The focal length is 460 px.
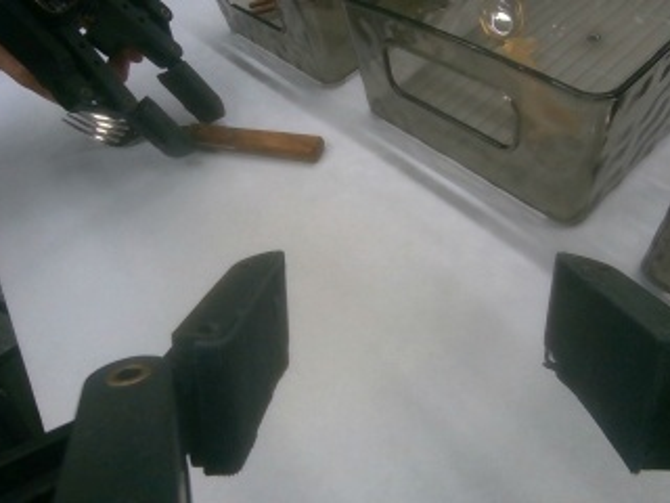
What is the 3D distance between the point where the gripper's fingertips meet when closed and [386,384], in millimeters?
94

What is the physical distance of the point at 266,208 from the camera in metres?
0.266

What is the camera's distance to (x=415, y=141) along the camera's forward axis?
0.263 meters

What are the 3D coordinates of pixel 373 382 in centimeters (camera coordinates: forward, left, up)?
(19.2, -1.7, -5.6)

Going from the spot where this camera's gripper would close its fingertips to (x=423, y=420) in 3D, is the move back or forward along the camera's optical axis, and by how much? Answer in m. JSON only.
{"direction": "forward", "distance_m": 0.067}

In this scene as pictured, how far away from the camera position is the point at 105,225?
29.5cm

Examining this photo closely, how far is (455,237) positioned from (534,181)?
0.045 metres

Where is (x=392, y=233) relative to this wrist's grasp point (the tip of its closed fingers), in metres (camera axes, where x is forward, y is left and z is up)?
(0.121, -0.011, 0.016)

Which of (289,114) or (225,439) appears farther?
(289,114)

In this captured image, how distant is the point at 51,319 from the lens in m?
0.262

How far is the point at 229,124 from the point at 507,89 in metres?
0.204

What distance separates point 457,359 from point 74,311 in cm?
20.7

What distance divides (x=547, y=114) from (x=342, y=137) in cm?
14.1

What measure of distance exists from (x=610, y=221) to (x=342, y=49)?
0.644 feet

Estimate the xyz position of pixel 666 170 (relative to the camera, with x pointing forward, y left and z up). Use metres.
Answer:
(0.208, -0.162, 0.040)

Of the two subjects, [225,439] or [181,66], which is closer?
[225,439]

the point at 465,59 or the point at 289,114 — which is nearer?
the point at 465,59

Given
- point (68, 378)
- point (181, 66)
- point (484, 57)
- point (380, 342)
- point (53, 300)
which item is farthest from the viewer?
point (181, 66)

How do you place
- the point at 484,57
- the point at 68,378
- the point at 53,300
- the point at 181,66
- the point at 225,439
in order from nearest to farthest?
the point at 225,439 < the point at 484,57 < the point at 68,378 < the point at 53,300 < the point at 181,66

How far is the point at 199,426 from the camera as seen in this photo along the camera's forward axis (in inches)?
2.72

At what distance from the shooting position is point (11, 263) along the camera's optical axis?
11.74 inches

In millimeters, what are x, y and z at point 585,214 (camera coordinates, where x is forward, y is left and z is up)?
(201, -116, 17)

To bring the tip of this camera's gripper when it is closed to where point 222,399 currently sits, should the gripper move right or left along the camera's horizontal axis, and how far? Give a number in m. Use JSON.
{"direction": "left", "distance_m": 0.035}

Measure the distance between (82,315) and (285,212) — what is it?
0.122 metres

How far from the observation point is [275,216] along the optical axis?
0.856 ft

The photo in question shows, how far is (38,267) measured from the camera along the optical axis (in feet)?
0.952

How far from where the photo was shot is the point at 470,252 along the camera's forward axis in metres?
0.214
